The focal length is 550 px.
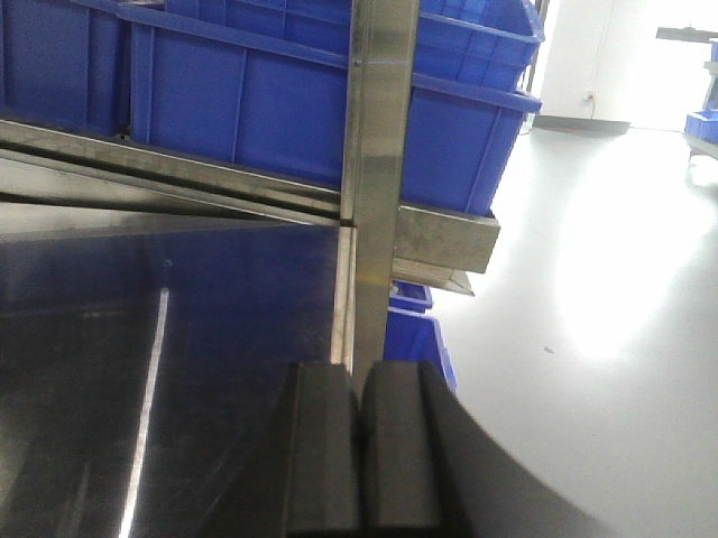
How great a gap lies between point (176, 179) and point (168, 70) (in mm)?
122

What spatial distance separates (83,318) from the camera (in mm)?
410

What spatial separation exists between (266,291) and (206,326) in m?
0.068

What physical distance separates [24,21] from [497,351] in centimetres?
164.4

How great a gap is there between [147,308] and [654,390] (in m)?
1.785

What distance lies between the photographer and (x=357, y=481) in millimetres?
83

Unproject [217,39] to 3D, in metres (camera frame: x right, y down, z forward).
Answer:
(-0.152, -0.229, 0.604)

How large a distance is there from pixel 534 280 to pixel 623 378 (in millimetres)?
649

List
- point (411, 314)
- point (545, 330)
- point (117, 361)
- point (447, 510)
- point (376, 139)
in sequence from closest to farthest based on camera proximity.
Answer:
1. point (447, 510)
2. point (117, 361)
3. point (376, 139)
4. point (411, 314)
5. point (545, 330)

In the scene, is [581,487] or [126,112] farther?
[581,487]

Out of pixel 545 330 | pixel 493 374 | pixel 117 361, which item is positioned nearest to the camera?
pixel 117 361

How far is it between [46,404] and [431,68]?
47.8 centimetres

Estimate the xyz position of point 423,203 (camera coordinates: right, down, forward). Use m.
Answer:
(0.077, -0.056, 0.650)

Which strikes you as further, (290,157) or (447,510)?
(290,157)

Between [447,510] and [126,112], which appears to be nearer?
[447,510]

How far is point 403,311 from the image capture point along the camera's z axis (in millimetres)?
1271

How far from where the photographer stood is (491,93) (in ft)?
1.913

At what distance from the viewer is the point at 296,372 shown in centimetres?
10.9

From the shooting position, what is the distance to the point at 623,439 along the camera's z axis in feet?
5.113

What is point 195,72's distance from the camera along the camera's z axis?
62.2cm

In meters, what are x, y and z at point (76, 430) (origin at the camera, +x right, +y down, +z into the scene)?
(-0.156, 0.100, 0.310)

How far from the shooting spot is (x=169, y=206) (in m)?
0.619

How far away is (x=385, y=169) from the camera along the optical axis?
0.584 meters
